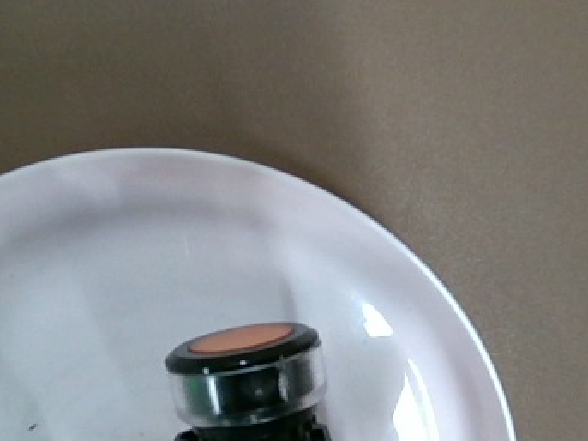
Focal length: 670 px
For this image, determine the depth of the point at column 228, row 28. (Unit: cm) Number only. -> 17.4
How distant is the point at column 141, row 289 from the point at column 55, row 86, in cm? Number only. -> 5.5
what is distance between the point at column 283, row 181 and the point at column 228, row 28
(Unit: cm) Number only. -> 4.3
